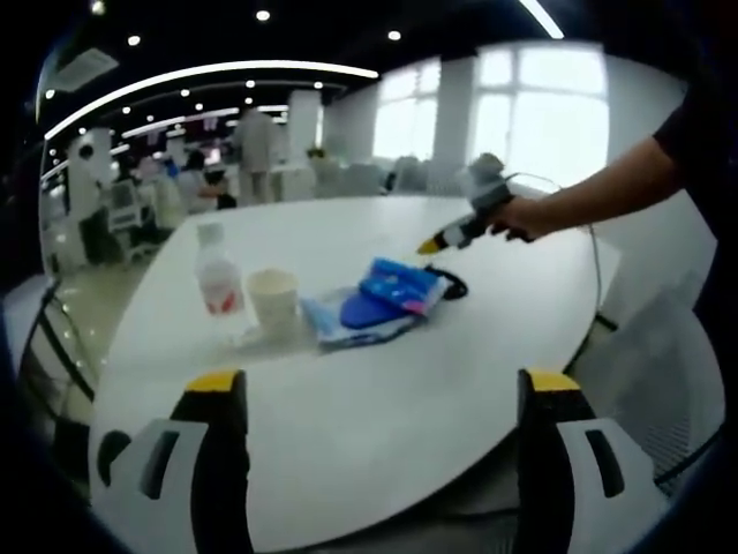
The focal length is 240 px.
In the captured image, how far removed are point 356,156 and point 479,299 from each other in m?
5.113

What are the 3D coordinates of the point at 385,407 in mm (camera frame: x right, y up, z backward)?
(9, -153, -245)

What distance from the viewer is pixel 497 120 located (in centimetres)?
225.4

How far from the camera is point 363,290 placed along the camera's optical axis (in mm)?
423

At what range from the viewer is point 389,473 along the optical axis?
173 millimetres

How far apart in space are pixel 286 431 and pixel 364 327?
195mm

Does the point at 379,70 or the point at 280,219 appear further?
the point at 379,70

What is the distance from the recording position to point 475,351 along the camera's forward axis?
0.332m

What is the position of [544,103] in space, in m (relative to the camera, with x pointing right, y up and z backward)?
(1.791, 1.804, -1.680)

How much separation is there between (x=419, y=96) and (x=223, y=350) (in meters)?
4.219

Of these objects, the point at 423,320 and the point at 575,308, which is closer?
the point at 423,320

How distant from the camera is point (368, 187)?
5.362 ft

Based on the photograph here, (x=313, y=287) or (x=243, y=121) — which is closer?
(x=313, y=287)

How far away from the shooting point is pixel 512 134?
7.064ft

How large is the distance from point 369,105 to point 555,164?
12.646ft

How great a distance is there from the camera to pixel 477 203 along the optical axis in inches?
12.66

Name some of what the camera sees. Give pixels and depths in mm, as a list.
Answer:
- white table (379, 428): 220 mm
- bottle (215, 275): 244 mm
- paper cup (273, 302): 290 mm

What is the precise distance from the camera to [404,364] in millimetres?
308
